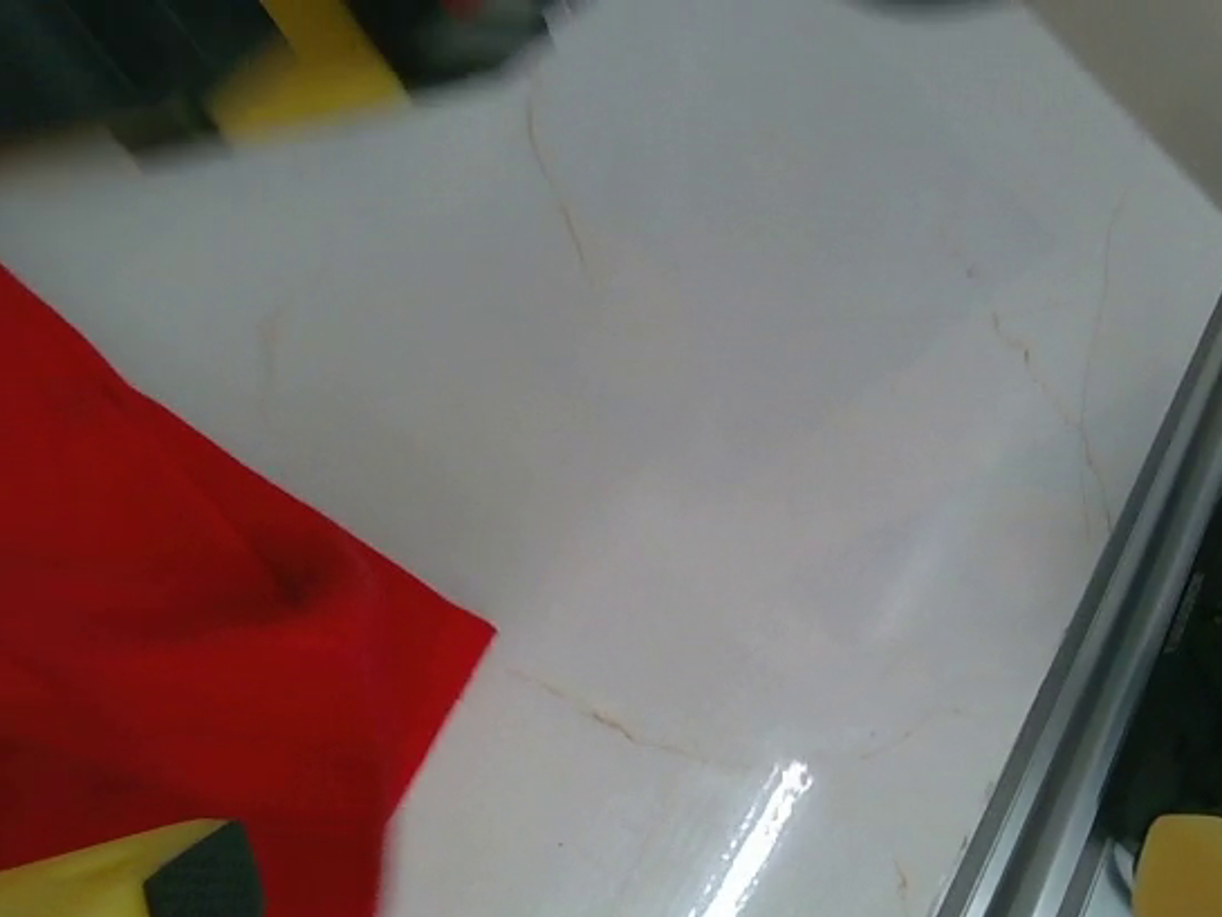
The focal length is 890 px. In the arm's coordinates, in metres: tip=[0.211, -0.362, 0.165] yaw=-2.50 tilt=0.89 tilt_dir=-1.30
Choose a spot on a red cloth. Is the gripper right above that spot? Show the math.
Red cloth: at (189, 649)
Spot straight below the gripper: (454, 871)
Offset right in the picture ~ -0.066 m
Offset up in the picture ~ 0.048 m
Picture right, in the arm's axes = (cos(yaw), sin(yaw)) = (cos(-2.50), sin(-2.50)) = (-0.801, -0.598)
Picture up, in the arm's axes = (-sin(yaw), cos(yaw)) = (0.598, -0.801)
Move = offset right * picture right + offset up * picture up = -0.066 * (-0.801, -0.598) + 0.048 * (0.598, -0.801) = (0.082, 0.001) m
Target = tip + move = (0.211, -0.362) + (0.082, 0.001) = (0.293, -0.361) m
Distance to move = sqrt(0.082**2 + 0.001**2) = 0.082 m
Lined up (within 0.02 m)? 0.082 >= 0.02, so no
